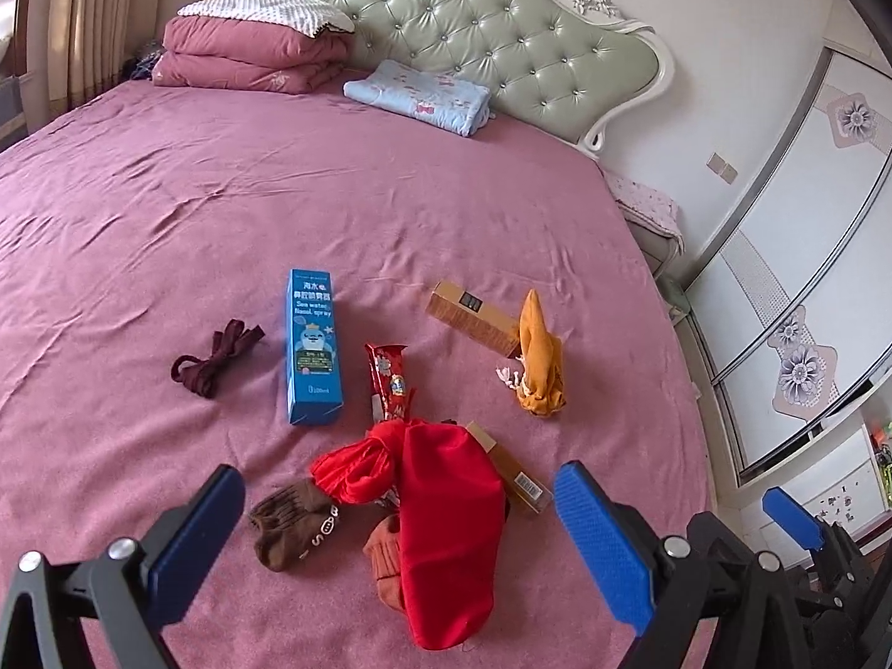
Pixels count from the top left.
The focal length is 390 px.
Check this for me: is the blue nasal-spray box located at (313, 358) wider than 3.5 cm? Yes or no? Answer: Yes
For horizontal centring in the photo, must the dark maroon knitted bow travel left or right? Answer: Right
